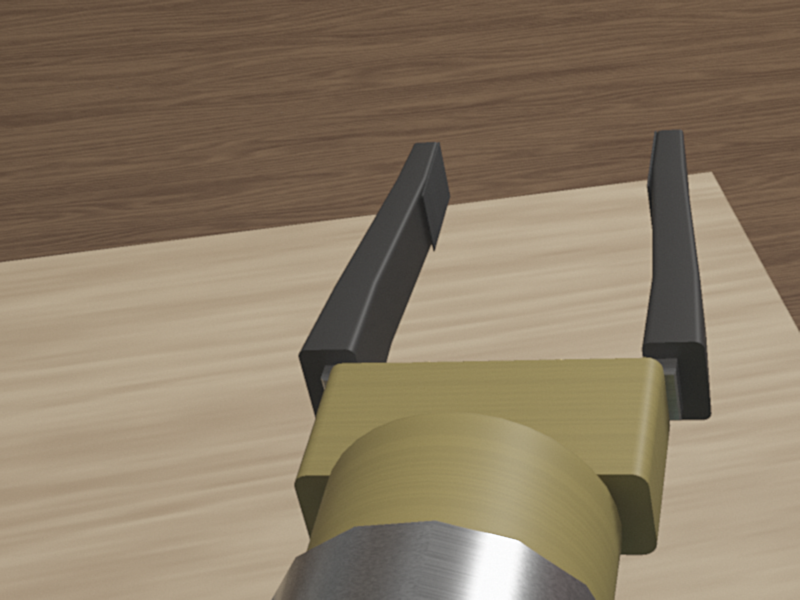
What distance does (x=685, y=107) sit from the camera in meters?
2.35

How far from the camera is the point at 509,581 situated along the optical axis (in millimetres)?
379

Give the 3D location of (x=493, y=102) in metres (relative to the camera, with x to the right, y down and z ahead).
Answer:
(0.115, -0.244, 2.301)

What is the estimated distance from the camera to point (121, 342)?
827mm

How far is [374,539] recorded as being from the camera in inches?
15.30

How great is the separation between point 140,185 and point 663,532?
4.597 feet

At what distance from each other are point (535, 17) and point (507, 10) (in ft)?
0.12

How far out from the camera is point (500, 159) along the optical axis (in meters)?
2.24

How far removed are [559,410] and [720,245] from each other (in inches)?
19.31

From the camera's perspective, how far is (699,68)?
7.873 ft

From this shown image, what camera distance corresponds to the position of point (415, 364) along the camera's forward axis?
47.3cm

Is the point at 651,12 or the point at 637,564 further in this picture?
the point at 651,12

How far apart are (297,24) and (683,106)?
1.630ft

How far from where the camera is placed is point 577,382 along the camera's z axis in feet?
1.50

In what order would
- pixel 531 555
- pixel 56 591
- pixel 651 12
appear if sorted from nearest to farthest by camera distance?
pixel 531 555
pixel 56 591
pixel 651 12

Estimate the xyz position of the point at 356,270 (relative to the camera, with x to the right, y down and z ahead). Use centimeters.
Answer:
(-1.2, -0.8, 51.3)

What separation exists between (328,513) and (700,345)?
4.20 inches

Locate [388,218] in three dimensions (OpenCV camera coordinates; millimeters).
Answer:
(-3, -23, 532)

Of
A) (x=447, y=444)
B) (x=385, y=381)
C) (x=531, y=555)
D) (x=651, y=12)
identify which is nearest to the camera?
(x=531, y=555)

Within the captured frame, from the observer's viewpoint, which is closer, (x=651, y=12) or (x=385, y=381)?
(x=385, y=381)

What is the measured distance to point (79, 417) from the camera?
798mm

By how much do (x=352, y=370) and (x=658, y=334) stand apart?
78 mm

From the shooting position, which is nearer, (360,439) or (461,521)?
(461,521)
